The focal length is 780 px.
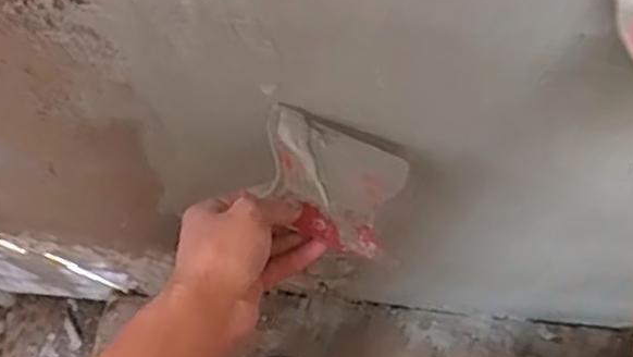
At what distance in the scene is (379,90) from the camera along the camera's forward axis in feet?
1.98

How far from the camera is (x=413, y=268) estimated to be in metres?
1.43

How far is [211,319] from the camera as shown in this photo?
480mm

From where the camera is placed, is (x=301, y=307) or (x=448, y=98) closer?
(x=448, y=98)

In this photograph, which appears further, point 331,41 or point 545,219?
point 545,219

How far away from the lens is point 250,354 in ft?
4.63

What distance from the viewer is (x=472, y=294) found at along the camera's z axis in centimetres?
143.6

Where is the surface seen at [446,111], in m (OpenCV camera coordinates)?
(0.101, -0.052, 0.609)

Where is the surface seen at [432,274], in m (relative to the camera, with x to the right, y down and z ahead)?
(0.213, 0.177, 1.434)

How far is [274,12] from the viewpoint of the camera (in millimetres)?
511

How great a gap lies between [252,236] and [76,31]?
0.20m

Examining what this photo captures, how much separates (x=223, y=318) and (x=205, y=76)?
0.707 feet

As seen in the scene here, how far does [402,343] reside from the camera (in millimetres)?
1433

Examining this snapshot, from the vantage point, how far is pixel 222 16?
1.727ft

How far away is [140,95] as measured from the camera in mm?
684

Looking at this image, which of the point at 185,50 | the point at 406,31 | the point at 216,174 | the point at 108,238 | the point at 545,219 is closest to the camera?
the point at 406,31

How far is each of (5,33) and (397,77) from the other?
0.30 metres

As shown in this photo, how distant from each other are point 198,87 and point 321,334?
0.86 metres

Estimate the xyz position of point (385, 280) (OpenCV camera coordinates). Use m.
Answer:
(0.127, 0.187, 1.435)

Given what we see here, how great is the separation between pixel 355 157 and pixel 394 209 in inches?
30.10

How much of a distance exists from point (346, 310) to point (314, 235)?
0.86 m

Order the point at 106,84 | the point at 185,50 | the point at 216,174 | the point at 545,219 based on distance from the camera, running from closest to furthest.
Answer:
the point at 185,50 → the point at 106,84 → the point at 216,174 → the point at 545,219

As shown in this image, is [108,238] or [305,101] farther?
[108,238]
